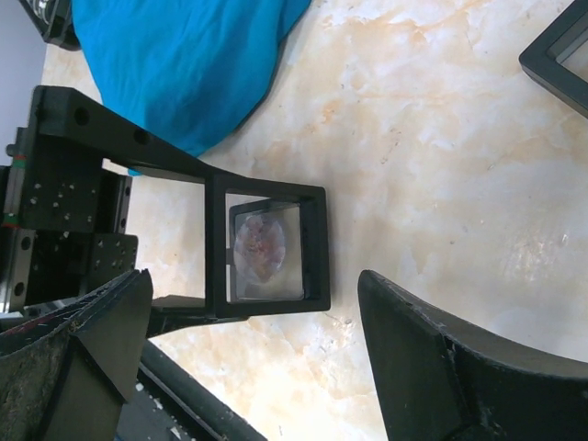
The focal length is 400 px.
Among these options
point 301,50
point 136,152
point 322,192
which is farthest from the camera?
point 301,50

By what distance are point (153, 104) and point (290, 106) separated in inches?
3.63

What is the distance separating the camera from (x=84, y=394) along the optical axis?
0.291 feet

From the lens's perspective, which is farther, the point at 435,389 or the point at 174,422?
the point at 174,422

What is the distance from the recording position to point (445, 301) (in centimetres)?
18.9

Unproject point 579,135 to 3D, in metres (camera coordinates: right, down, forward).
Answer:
(0.111, -0.033, 0.164)

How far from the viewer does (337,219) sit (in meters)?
0.230

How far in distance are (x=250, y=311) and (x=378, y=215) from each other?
84mm

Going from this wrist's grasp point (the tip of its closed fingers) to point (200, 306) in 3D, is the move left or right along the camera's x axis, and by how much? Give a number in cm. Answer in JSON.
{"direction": "left", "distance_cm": 3.6}

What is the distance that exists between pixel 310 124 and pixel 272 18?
0.228 ft

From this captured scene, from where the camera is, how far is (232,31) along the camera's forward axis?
0.814 ft

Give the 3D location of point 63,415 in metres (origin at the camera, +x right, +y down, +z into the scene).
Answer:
(-0.048, 0.041, 0.079)

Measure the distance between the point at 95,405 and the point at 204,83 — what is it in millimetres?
212

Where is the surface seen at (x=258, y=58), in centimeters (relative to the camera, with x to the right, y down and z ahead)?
(-2.3, -10.4, 25.5)

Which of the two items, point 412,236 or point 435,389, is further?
point 412,236

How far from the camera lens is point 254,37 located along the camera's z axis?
0.250 m

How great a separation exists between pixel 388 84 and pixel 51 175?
0.173 metres

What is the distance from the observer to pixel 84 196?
18.6 centimetres

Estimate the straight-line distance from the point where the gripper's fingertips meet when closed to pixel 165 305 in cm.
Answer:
8.3

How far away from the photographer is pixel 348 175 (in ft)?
0.750

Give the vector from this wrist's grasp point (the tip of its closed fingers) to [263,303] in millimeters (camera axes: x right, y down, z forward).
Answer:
(0, 20, 49)

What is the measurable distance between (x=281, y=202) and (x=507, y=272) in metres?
0.118

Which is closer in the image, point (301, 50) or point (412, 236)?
point (412, 236)

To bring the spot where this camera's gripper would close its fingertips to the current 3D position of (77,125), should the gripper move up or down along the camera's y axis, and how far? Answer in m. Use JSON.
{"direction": "up", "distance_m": 0.062}

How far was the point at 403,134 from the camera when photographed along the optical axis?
0.210 metres

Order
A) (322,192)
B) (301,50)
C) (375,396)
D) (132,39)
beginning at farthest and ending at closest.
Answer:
(132,39) → (301,50) → (322,192) → (375,396)

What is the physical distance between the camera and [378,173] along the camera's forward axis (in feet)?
0.712
